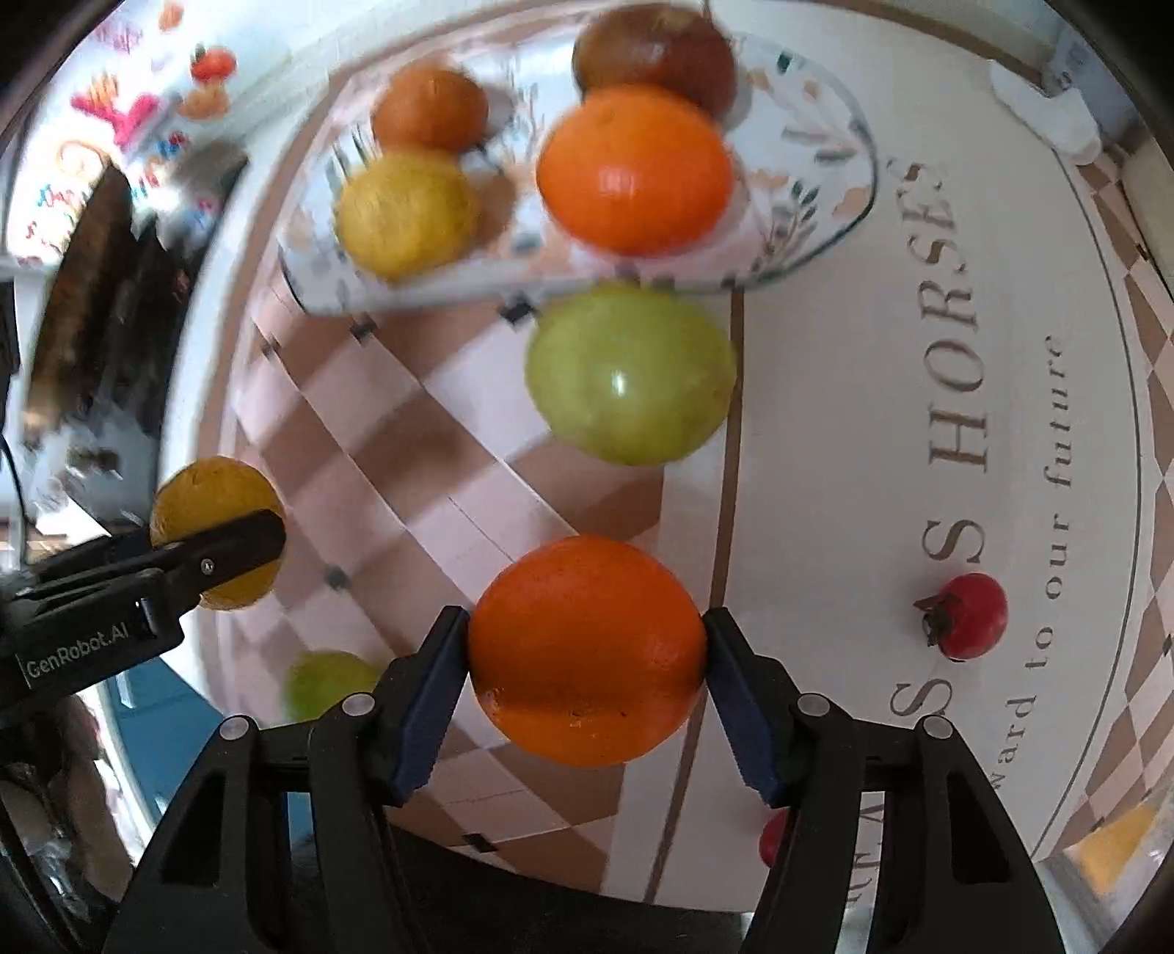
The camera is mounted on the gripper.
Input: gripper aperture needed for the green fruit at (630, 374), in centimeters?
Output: Maybe 5.7 centimeters.
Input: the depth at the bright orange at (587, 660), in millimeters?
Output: That's 86 millimeters.
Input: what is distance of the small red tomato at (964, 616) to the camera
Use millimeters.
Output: 100 millimeters from the camera.
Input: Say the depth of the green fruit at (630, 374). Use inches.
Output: 4.1 inches.
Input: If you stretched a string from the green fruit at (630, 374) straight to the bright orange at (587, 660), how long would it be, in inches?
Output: It comes to 2.6 inches.
